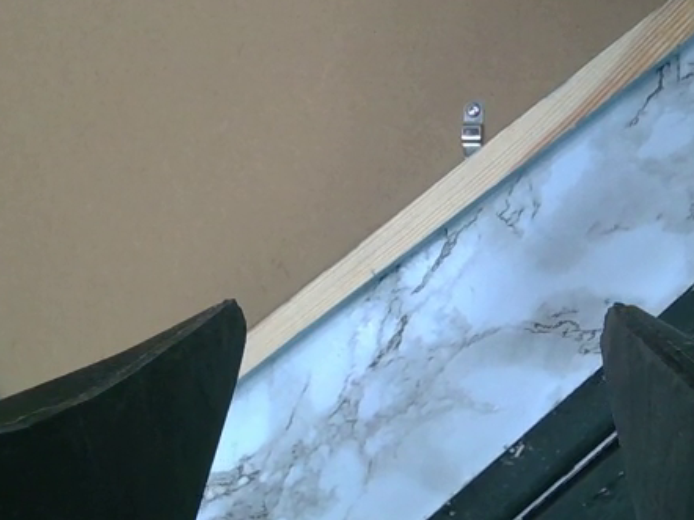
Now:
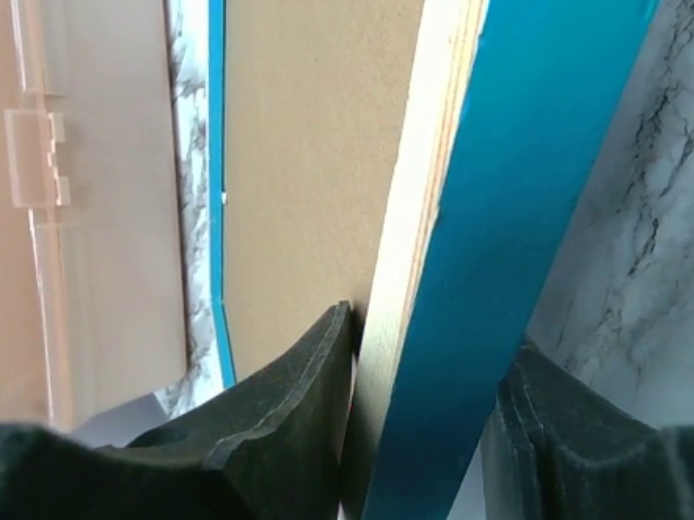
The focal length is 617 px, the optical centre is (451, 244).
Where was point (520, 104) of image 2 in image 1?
moved
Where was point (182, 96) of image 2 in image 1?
out of view
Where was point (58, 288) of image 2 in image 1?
out of view
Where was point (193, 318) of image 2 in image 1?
out of view
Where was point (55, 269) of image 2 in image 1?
out of view
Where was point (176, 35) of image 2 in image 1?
out of view
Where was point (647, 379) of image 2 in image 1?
[378, 474]
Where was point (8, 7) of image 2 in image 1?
out of view
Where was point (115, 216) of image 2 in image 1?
out of view
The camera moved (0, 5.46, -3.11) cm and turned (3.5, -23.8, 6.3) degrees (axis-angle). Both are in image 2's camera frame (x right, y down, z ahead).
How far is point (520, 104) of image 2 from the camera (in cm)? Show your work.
Match in image 1: it moved, so can't triangulate
Estimated depth ≈ 7.3 cm
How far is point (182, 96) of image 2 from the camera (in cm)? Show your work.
Match in image 1: out of view, so can't triangulate
Estimated depth ≈ 52.4 cm
